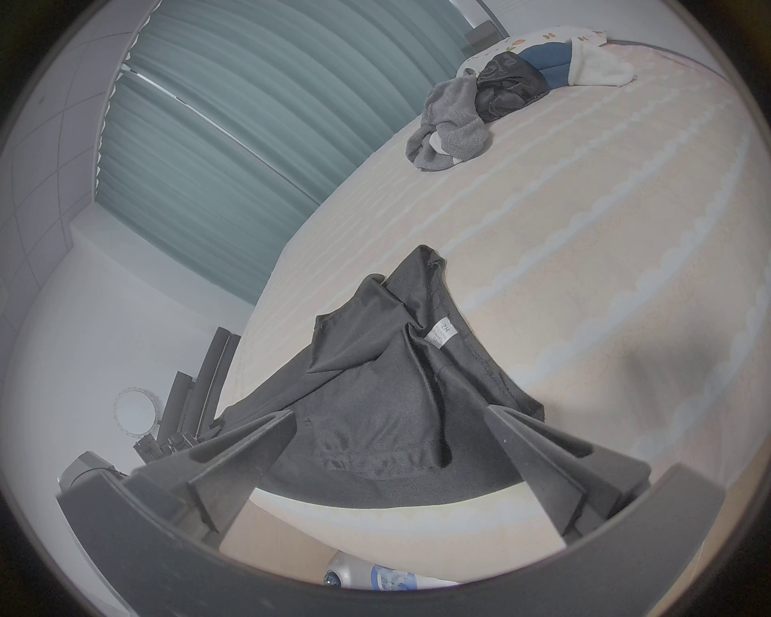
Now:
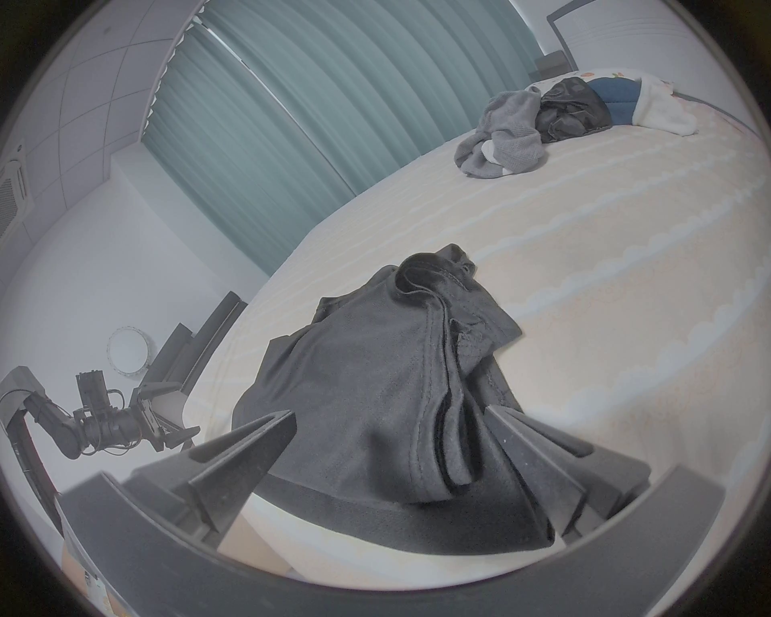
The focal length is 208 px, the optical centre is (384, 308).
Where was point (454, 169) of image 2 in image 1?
[408, 164]
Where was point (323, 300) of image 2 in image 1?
[318, 318]
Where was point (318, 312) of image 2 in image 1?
[316, 330]
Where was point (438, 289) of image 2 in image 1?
[417, 287]
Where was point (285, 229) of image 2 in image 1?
[258, 254]
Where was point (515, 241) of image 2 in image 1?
[474, 230]
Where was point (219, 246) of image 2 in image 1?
[197, 286]
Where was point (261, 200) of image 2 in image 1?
[228, 230]
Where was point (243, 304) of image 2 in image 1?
[236, 337]
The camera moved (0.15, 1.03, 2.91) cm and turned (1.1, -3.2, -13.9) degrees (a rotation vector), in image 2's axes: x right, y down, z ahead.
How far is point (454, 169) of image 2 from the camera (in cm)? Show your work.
Same point in image 1: (408, 164)
Lens distortion: too large to triangulate
Depth by eye ≈ 44.1 cm
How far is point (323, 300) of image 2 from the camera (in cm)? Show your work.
Same point in image 1: (318, 318)
Lens distortion: small
Without the rotation = (318, 318) rotated by (-1.1, 3.2, 13.9) degrees = (330, 307)
Parallax in x = 330 − 323 = 7 px, too small to triangulate
Depth by eye ≈ 28.0 cm
